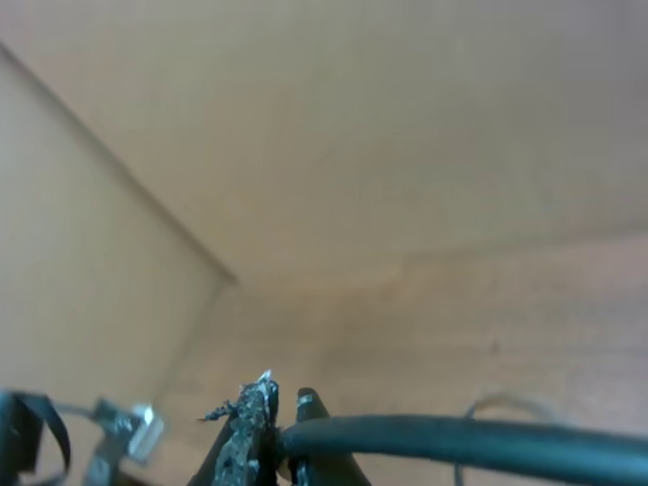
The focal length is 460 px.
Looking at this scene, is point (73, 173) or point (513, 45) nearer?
point (513, 45)

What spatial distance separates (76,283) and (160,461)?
14.85 inches

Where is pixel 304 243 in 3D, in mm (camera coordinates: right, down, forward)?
(-39, 1, 878)

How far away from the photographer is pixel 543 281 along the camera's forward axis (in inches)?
22.84

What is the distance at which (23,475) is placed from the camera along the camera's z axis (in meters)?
0.32

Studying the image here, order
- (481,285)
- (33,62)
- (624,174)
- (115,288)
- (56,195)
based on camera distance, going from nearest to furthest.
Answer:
(624,174), (481,285), (33,62), (56,195), (115,288)

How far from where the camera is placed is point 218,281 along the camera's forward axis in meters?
1.09

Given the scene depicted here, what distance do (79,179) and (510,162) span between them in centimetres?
79.0

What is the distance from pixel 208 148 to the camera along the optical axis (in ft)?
2.52

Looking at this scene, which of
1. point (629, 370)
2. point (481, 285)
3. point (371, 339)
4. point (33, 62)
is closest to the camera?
point (629, 370)

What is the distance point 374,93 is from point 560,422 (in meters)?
0.41

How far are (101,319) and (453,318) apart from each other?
68.2 cm

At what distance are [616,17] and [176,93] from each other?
0.56 meters

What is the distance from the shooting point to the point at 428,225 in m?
0.71

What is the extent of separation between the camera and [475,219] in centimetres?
67.0

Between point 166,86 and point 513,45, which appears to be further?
point 166,86

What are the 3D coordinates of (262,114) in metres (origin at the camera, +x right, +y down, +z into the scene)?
(-0.091, -0.188, 0.661)

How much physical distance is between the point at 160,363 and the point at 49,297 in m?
0.27

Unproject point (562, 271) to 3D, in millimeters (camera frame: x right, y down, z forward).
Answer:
(289, 35, 573)

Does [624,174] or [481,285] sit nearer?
[624,174]

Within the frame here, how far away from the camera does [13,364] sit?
77.6 cm

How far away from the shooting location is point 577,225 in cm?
60.4

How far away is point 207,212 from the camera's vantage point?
92.9 centimetres
